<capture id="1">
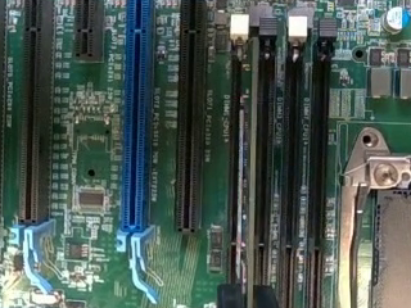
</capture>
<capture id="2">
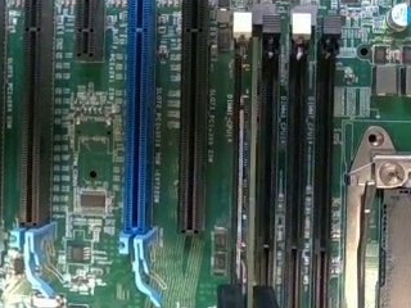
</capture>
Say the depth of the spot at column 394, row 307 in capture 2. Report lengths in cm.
19.1 centimeters

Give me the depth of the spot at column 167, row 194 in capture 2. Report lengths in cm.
19.8 centimeters

